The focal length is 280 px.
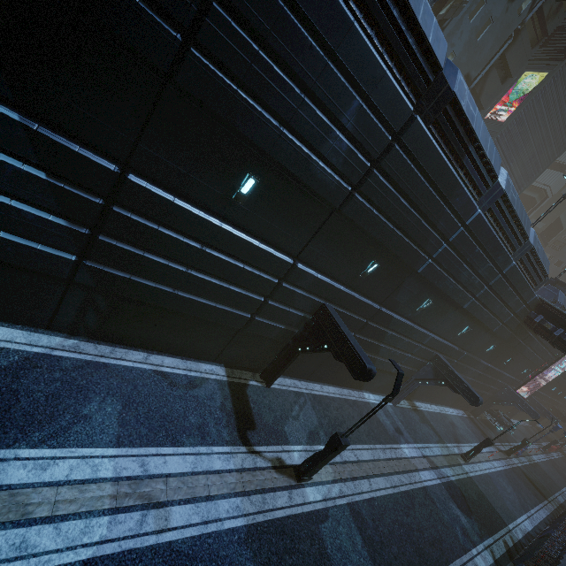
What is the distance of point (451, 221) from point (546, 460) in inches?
1745

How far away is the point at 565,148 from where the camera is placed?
27812mm

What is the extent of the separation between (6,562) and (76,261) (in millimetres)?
6354

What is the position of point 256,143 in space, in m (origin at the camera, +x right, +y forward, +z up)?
(-0.70, 7.57, 3.73)

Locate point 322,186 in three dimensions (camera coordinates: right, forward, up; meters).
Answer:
(1.25, 8.96, 3.07)

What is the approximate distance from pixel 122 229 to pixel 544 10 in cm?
3495

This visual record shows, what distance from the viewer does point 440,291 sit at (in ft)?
49.4

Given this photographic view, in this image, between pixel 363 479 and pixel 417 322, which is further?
pixel 417 322

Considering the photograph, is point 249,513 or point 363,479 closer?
point 249,513

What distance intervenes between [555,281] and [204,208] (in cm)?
3205

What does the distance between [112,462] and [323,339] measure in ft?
25.5

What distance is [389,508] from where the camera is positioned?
12320mm

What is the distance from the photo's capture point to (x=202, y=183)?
7910 mm

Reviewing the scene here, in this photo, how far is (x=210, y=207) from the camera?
839 centimetres

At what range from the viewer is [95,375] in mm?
8867

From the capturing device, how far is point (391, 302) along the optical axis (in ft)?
47.1

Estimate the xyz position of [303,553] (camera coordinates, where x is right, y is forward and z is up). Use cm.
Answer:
(63, 862, -823)

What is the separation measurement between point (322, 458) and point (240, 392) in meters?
4.17

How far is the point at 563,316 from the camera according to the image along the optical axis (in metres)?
19.0

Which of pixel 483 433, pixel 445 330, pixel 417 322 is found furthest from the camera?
pixel 483 433

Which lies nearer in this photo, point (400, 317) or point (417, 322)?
point (400, 317)

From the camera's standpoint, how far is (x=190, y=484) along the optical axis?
812 centimetres

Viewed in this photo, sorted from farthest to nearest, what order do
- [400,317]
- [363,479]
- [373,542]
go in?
[400,317], [363,479], [373,542]
